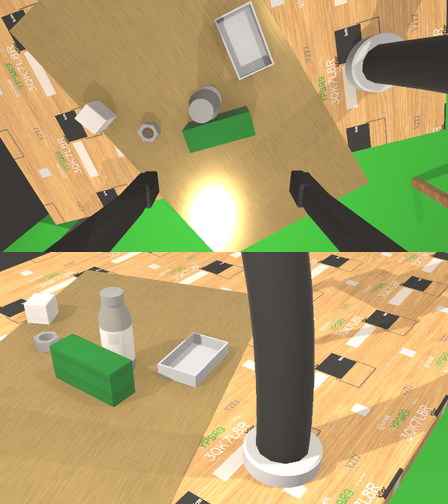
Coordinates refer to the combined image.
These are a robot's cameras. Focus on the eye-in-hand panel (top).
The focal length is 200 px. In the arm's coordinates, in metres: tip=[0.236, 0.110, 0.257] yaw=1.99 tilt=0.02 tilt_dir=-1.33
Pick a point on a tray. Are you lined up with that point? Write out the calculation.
Tray: at (244, 41)
Going straight down, the gripper lands at: (225, 110)
Offset right in the picture ≈ 0.031 m
Offset up in the picture ≈ 0.116 m
Picture right, in the arm's axes = (cos(yaw), sin(yaw)) = (cos(1.99), sin(1.99)) = (-0.407, 0.913)
Picture up, in the arm's axes = (-sin(yaw), cos(yaw)) = (-0.913, -0.407)
Move = offset right × picture right + offset up × picture up = 0.031 × (-0.407, 0.913) + 0.116 × (-0.913, -0.407) = (-0.119, -0.019) m
Goal = tip + move = (0.236, 0.110) + (-0.119, -0.019) = (0.117, 0.091) m
Distance to move = √((-0.119)² + (-0.019)²) = 0.121 m
Lined up (within 0.02 m)? 0.121 ≥ 0.02, so no
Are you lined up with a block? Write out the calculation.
Block: at (219, 129)
Going straight down, the gripper lands at: (225, 110)
Offset right in the picture ≈ -0.010 m
Offset up in the picture ≈ -0.020 m
Picture right, in the arm's axes = (cos(yaw), sin(yaw)) = (cos(1.99), sin(1.99)) = (-0.407, 0.913)
Picture up, in the arm's axes = (-sin(yaw), cos(yaw)) = (-0.913, -0.407)
Move = offset right × picture right + offset up × picture up = -0.010 × (-0.407, 0.913) + (-0.020) × (-0.913, -0.407) = (0.022, -0.001) m
Goal = tip + move = (0.236, 0.110) + (0.022, -0.001) = (0.258, 0.109) m
Distance to move = √(0.022² + (-0.001)²) = 0.022 m
Lined up (within 0.02 m)? 0.022 ≥ 0.02, so no
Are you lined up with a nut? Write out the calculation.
Nut: at (145, 133)
Going straight down, the gripper lands at: (225, 110)
Offset right in the picture ≈ -0.148 m
Offset up in the picture ≈ -0.041 m
Picture right, in the arm's axes = (cos(yaw), sin(yaw)) = (cos(1.99), sin(1.99)) = (-0.407, 0.913)
Picture up, in the arm's axes = (-sin(yaw), cos(yaw)) = (-0.913, -0.407)
Move = offset right × picture right + offset up × picture up = -0.148 × (-0.407, 0.913) + (-0.041) × (-0.913, -0.407) = (0.098, -0.118) m
Goal = tip + move = (0.236, 0.110) + (0.098, -0.118) = (0.334, -0.008) m
Distance to move = √(0.098² + (-0.118)²) = 0.153 m
Lined up (within 0.02 m)? 0.153 ≥ 0.02, so no
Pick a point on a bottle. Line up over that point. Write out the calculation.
Bottle: at (204, 106)
Going straight down, the gripper lands at: (225, 110)
Offset right in the picture ≈ -0.025 m
Offset up in the picture ≈ 0.030 m
Picture right, in the arm's axes = (cos(yaw), sin(yaw)) = (cos(1.99), sin(1.99)) = (-0.407, 0.913)
Picture up, in the arm's axes = (-sin(yaw), cos(yaw)) = (-0.913, -0.407)
Move = offset right × picture right + offset up × picture up = -0.025 × (-0.407, 0.913) + 0.030 × (-0.913, -0.407) = (-0.017, -0.035) m
Goal = tip + move = (0.236, 0.110) + (-0.017, -0.035) = (0.219, 0.075) m
Distance to move = √((-0.017)² + (-0.035)²) = 0.039 m
Lined up before the move (within 0.02 m)? 0.039 ≥ 0.02, so no
